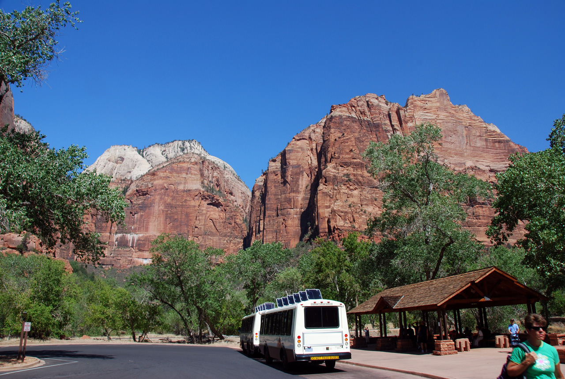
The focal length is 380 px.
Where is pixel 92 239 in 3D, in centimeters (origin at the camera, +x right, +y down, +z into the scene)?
(-919, 242, 1819)

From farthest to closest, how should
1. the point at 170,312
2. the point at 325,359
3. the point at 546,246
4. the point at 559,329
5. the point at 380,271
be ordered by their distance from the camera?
the point at 170,312 → the point at 559,329 → the point at 380,271 → the point at 546,246 → the point at 325,359

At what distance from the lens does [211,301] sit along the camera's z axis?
33094 mm

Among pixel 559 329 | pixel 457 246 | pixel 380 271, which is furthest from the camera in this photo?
pixel 559 329

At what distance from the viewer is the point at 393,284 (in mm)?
29750

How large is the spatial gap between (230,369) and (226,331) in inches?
1278

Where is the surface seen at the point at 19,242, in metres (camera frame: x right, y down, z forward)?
(-50.02, 10.08, 71.38)

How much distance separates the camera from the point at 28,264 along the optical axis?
145ft

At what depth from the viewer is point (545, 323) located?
14.0 ft

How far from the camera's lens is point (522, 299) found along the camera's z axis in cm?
1777

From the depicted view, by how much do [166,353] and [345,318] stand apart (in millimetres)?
13496

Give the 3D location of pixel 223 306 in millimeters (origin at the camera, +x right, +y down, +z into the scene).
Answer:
(-5715, 11301, 36375)

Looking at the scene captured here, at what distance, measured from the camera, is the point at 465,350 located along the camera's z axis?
17.3 m

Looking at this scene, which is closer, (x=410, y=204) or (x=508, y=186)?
(x=508, y=186)

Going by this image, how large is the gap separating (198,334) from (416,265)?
25.3 metres

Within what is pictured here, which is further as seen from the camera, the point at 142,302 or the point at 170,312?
the point at 170,312

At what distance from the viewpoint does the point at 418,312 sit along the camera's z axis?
3841 centimetres

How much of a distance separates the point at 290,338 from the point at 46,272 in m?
36.1

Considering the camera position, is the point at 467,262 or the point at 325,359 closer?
the point at 325,359

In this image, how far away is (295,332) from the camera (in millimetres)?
13242

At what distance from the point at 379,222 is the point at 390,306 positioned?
29.2ft

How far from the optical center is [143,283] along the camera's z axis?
3416 centimetres

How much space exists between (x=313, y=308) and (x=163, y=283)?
24057 millimetres
